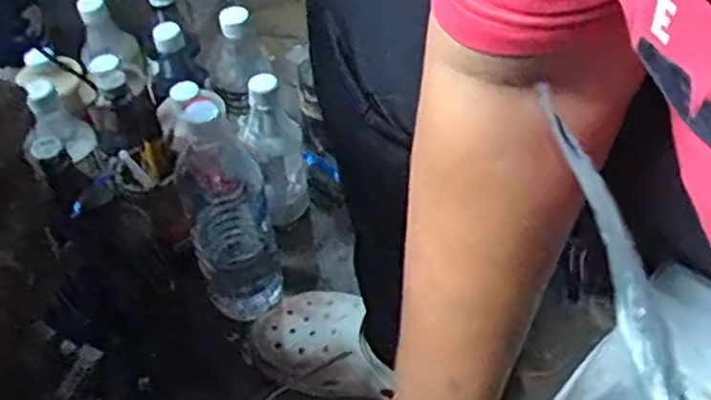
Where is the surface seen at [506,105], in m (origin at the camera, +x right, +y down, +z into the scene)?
(0.063, -0.039, 0.291)

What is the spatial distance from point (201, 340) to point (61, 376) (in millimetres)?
134

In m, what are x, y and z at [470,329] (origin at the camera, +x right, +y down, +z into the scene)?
(0.055, 0.062, 0.333)

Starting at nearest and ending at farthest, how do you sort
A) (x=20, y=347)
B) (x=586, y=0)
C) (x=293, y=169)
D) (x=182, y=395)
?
(x=586, y=0) → (x=20, y=347) → (x=182, y=395) → (x=293, y=169)

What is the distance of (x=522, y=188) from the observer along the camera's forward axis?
30.9cm

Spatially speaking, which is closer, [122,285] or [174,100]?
[122,285]

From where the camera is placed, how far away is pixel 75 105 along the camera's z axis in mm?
742

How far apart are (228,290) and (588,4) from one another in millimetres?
535

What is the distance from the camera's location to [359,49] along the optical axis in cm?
40.1

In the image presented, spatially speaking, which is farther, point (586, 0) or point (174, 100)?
point (174, 100)

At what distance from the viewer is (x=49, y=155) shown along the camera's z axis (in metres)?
0.637

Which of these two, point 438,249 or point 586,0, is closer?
point 586,0

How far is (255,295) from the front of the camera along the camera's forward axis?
690 millimetres

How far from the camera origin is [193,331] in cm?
69.8

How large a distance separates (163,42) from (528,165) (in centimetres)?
55.3

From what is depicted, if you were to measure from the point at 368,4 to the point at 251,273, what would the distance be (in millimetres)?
366

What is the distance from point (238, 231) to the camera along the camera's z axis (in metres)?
0.681

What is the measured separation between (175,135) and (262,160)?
0.093m

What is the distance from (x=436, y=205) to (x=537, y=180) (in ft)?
0.152

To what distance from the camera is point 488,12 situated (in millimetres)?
254

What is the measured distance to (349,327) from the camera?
0.648 metres

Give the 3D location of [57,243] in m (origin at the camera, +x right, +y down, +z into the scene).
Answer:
(-0.253, 0.037, 0.593)

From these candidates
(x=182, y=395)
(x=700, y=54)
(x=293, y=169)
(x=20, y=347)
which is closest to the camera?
(x=700, y=54)
